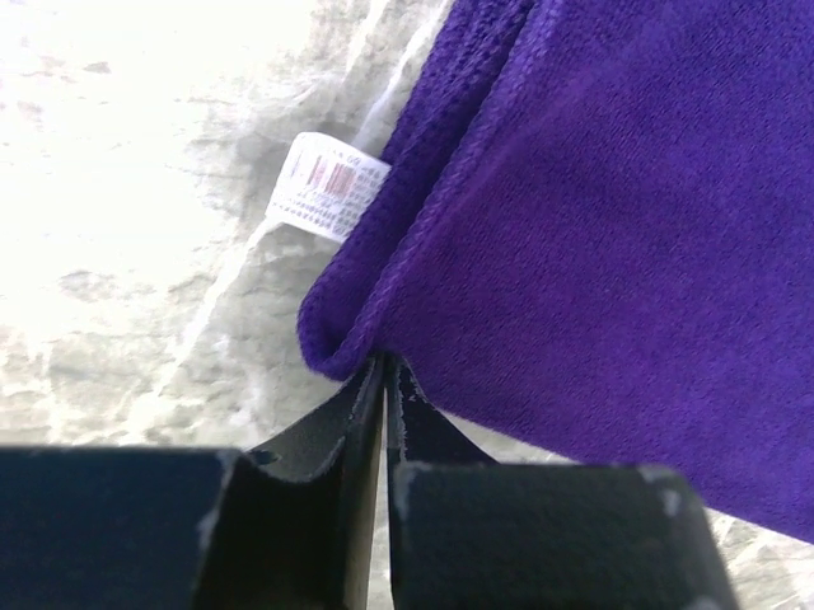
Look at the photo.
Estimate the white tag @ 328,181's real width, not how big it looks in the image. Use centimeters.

2.4 cm.

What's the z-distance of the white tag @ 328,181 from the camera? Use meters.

0.131 m.

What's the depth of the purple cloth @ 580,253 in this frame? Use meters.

0.149 m.

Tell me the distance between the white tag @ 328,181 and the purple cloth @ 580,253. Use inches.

3.0 in.

